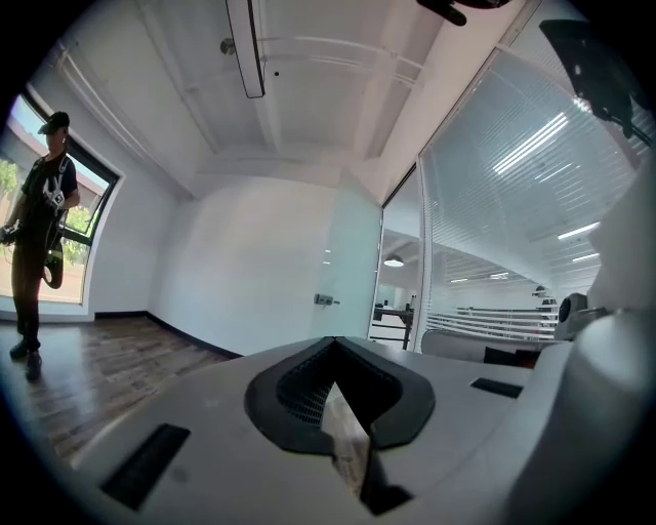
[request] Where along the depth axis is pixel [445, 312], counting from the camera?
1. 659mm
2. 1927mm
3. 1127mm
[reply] 1
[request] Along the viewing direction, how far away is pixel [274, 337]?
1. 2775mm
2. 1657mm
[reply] 2
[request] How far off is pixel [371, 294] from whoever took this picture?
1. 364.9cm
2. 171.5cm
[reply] 2
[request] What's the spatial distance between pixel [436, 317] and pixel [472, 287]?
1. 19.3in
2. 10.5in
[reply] 2
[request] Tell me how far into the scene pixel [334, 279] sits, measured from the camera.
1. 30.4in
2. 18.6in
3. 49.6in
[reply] 3
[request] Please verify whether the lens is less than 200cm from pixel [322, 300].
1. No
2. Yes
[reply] 2
